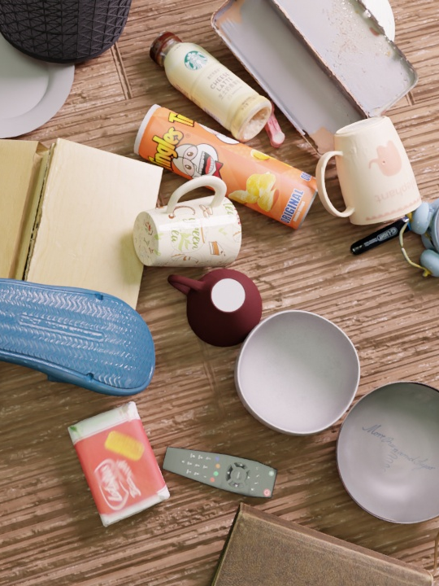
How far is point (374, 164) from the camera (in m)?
0.791
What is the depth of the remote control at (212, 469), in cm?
82.1
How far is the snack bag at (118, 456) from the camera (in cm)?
80.6
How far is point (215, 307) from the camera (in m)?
0.774
